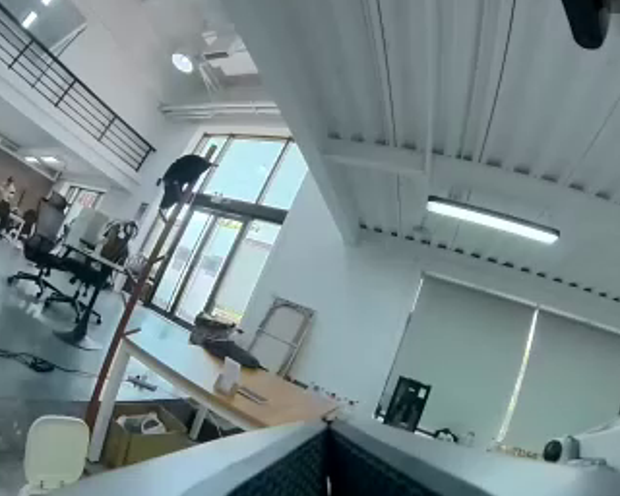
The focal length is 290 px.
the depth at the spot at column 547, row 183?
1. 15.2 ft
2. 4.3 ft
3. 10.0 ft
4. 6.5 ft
4
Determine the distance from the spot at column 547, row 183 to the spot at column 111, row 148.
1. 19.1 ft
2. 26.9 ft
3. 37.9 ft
2
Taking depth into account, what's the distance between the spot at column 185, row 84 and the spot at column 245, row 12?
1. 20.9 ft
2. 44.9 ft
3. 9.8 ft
1
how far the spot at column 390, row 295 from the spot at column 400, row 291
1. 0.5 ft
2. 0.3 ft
1
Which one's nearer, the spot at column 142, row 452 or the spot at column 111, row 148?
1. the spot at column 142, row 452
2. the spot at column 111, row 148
1
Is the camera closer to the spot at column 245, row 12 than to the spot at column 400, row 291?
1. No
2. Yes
2
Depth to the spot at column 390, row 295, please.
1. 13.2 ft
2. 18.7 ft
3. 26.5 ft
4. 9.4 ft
1
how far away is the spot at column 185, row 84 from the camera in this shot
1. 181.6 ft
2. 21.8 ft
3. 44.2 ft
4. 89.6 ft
2
